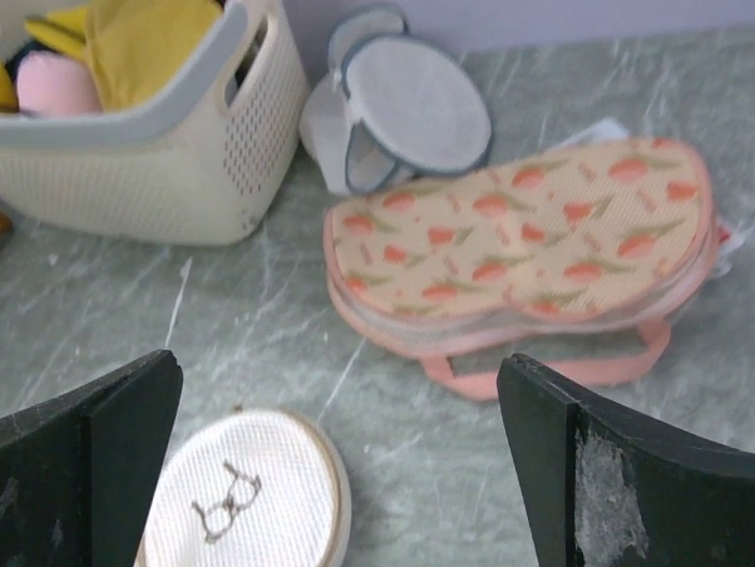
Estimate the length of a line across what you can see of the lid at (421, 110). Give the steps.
True size ≈ 15.8 cm
Edge pixels: (364, 41), (470, 169)
Apparent size = sqrt((470 - 364)^2 + (169 - 41)^2) = 166 px
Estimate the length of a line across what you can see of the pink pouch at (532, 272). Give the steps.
True size ≈ 30.4 cm
Edge pixels: (331, 298), (718, 249)
Apparent size = sqrt((718 - 331)^2 + (298 - 249)^2) = 390 px
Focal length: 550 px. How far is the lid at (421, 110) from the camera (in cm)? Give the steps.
Distance from the camera = focal length * true size / apparent size = 550 * 15.8 / 166 = 52.3 cm
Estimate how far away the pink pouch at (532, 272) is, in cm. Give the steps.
Distance from the camera = focal length * true size / apparent size = 550 * 30.4 / 390 = 42.9 cm
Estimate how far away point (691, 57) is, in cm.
54.6
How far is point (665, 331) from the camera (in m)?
0.413
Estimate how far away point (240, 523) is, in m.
0.389
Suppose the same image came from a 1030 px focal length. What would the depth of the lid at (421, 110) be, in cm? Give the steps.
Distance from the camera = focal length * true size / apparent size = 1030 * 15.8 / 166 = 98.0 cm
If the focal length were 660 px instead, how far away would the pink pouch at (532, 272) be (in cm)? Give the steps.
Distance from the camera = focal length * true size / apparent size = 660 * 30.4 / 390 = 51.4 cm
